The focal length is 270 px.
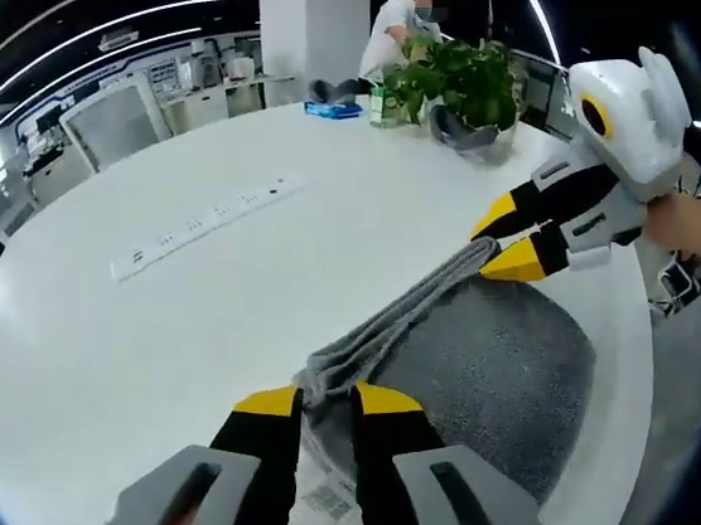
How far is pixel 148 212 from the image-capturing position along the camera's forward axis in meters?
0.32

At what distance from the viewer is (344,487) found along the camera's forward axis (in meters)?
0.11

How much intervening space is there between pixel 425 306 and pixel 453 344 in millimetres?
33

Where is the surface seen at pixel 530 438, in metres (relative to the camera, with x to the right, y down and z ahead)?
(0.111, 0.106, 0.108)

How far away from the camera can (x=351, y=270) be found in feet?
0.81

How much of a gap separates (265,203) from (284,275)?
135 millimetres

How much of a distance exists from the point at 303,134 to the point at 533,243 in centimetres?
55.2

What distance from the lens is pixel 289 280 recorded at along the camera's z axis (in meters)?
0.23

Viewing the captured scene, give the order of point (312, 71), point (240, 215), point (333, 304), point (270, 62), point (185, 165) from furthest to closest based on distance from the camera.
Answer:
point (270, 62) → point (312, 71) → point (185, 165) → point (240, 215) → point (333, 304)

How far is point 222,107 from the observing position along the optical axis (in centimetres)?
196.8

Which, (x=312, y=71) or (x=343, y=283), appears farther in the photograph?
(x=312, y=71)

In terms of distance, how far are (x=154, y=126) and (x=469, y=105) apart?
3.182ft

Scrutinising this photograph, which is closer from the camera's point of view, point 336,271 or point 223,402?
point 223,402

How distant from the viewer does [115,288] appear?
8.17 inches

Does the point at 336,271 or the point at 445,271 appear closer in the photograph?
the point at 445,271

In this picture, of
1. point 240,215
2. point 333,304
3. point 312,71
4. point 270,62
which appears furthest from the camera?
point 270,62

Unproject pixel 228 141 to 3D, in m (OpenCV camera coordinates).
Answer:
(-0.283, -0.287, 0.538)

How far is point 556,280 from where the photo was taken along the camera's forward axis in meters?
0.25

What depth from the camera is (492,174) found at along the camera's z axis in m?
0.46

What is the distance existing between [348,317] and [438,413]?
0.335 feet

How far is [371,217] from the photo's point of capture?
311 millimetres

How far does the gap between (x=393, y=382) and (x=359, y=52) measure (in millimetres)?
3556

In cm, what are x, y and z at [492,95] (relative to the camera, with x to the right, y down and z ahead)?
(32.9, -38.1, 45.8)
